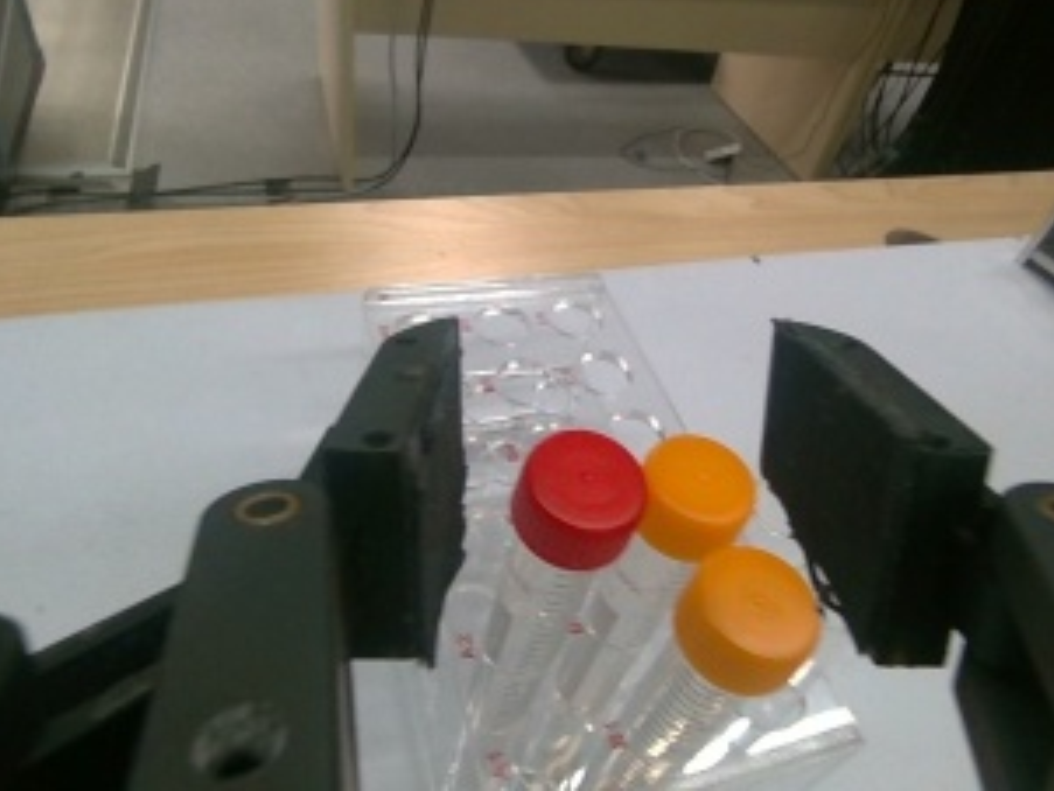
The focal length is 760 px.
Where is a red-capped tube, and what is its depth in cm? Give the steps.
Location: (579, 495)
Opposite edges: (558, 563), (601, 434)
Apparent size = √((601 - 558)² + (563 - 434)²) = 136 px
Actual size ≈ 2.2 cm
Depth = focal length · actual size / apparent size = 760 · 2.2 / 136 = 12.3 cm
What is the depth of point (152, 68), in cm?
184.9
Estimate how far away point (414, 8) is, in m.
1.335
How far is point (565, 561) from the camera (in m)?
0.119
